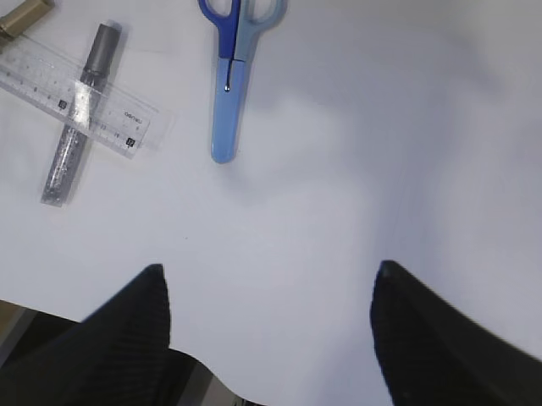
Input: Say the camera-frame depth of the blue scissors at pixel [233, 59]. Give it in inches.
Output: about 10.6 in
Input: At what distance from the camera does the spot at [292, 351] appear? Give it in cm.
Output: about 31.4 cm
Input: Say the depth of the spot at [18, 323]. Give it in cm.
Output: about 67.8 cm
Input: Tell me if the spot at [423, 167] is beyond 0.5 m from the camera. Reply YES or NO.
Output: NO
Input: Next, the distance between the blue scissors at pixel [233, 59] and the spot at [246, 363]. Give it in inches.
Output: about 8.8 in
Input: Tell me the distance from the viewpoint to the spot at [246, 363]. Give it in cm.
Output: about 31.9 cm
